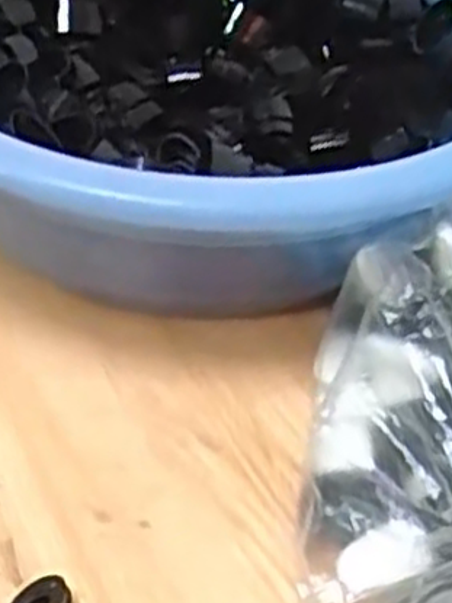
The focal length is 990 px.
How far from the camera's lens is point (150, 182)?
0.37 meters

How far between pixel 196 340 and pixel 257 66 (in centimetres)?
17.7

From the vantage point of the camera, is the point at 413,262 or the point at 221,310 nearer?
the point at 413,262

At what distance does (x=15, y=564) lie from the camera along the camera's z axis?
1.206ft

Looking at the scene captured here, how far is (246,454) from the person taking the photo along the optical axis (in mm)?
423

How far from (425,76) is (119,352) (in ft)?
0.72

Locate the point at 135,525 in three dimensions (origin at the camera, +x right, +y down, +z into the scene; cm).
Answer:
(-3.6, 8.9, 38.6)

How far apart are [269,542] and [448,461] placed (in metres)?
0.08

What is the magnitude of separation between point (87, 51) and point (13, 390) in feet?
0.69

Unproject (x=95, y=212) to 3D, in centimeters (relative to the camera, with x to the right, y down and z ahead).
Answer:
(-5.0, -3.3, 37.6)

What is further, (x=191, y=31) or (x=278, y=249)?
(x=191, y=31)

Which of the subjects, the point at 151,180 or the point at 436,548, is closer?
the point at 436,548

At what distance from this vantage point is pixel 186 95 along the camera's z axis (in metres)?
0.56

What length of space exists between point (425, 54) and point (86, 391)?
0.26 metres

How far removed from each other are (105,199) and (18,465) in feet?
0.38

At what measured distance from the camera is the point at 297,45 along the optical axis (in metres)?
0.56

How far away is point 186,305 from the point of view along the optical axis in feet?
1.53

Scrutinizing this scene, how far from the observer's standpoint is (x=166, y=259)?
1.404ft

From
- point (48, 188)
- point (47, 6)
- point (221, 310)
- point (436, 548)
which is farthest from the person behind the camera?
point (47, 6)

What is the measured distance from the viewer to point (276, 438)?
43.3 cm

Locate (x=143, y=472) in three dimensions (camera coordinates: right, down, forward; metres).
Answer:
(-0.034, 0.071, 0.401)

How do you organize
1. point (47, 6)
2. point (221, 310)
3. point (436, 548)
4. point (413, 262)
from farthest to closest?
point (47, 6)
point (221, 310)
point (413, 262)
point (436, 548)

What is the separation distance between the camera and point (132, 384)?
439 mm
